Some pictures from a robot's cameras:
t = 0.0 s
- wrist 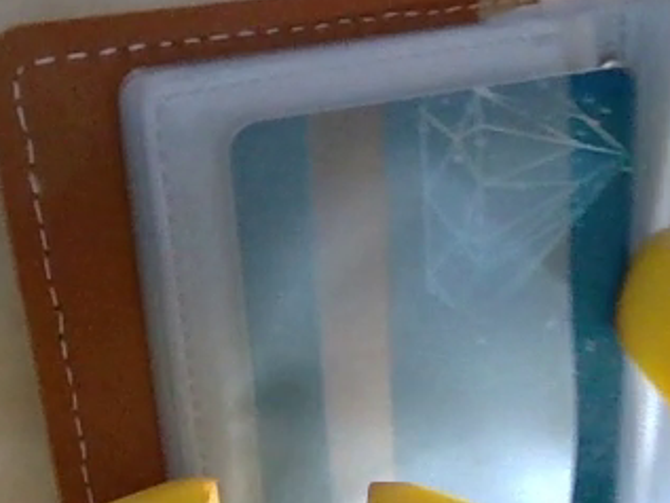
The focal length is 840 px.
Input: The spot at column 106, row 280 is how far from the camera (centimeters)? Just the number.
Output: 8.7
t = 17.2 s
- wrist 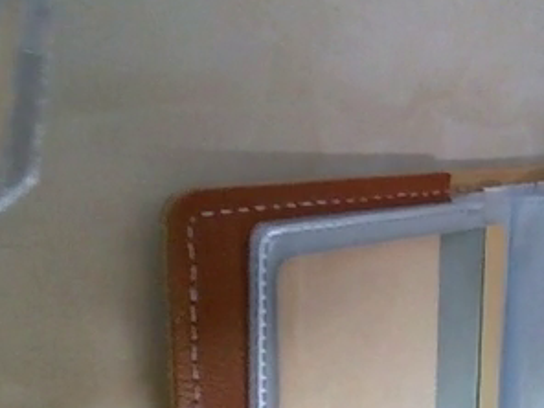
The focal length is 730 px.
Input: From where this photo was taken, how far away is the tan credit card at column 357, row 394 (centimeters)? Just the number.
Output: 12.2
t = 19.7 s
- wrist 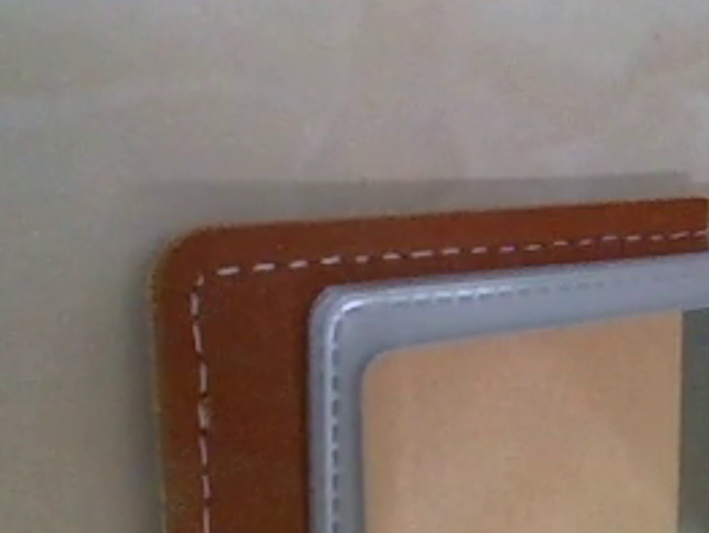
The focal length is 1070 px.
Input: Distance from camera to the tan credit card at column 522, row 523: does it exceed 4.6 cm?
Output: yes
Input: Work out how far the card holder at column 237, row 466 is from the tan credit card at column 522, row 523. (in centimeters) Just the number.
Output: 3.0
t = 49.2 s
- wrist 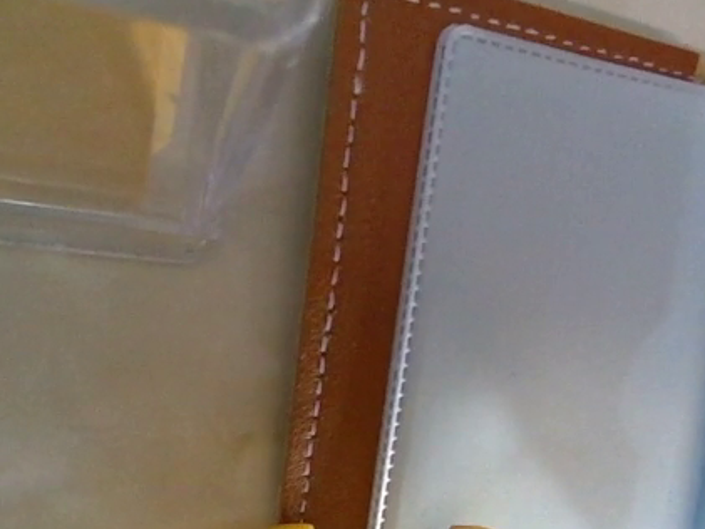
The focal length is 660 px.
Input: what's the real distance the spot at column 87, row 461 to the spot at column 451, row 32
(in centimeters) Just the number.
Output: 7.3
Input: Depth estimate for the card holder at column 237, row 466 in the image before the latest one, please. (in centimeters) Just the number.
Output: 8.6
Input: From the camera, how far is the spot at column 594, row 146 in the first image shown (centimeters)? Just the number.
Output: 10.9
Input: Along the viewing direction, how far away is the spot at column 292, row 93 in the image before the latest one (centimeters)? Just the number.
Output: 9.0
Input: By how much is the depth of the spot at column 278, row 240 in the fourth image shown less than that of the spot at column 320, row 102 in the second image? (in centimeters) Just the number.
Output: 3.4
